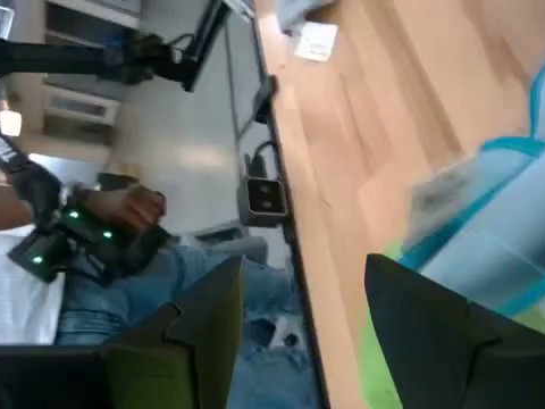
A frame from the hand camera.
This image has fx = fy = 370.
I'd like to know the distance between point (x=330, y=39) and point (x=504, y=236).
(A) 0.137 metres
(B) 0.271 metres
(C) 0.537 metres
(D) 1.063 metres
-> B
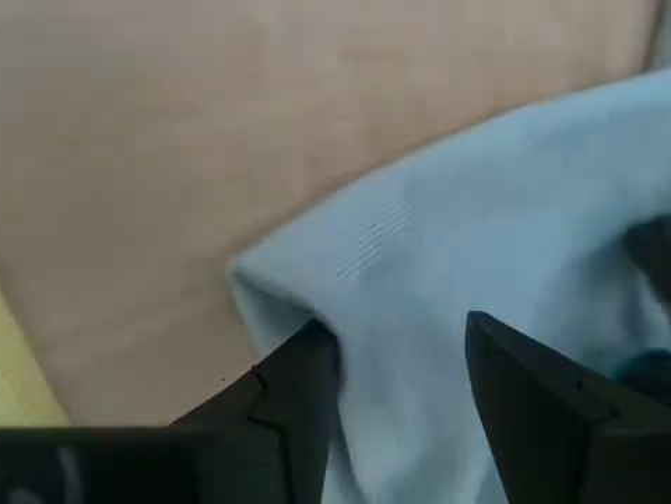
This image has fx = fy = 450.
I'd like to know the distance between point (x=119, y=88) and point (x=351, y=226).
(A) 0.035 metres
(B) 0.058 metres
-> B
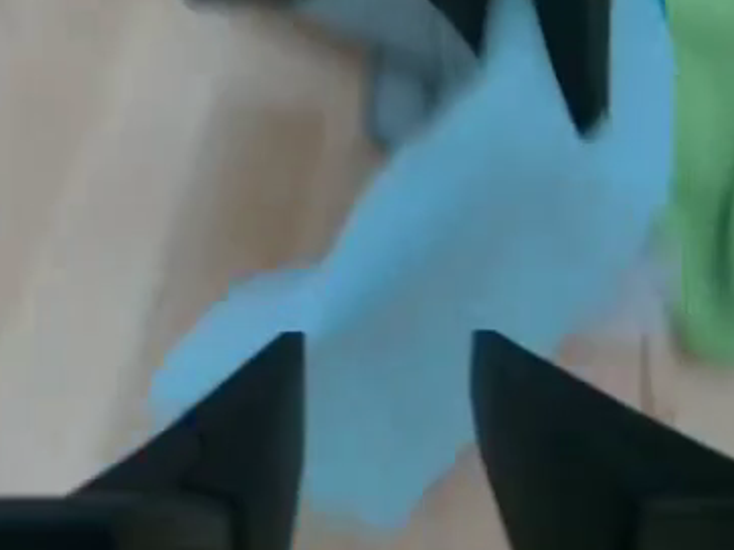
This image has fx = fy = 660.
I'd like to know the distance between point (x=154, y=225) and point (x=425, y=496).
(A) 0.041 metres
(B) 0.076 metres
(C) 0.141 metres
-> C
